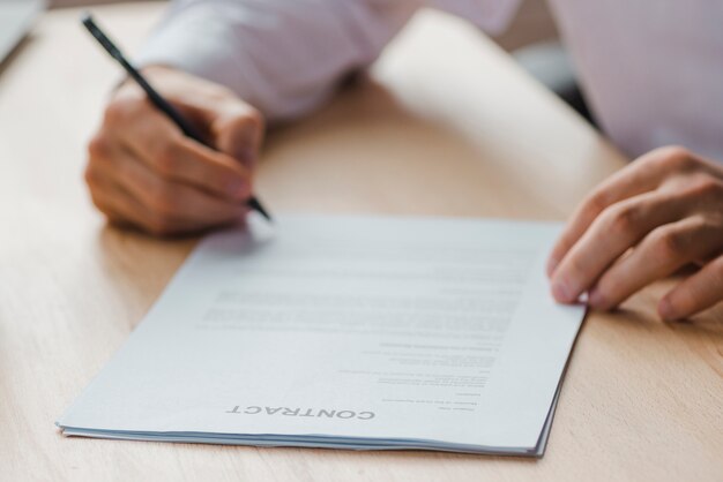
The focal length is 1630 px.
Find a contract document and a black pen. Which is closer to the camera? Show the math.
Contract document: pixel (344, 340), depth ≈ 69.1 cm
Black pen: pixel (157, 97), depth ≈ 81.3 cm
Compare the depths: 69.1 < 81.3
Closer: contract document
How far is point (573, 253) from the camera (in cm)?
71.3
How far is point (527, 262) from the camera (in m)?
0.749
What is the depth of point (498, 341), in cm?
68.6
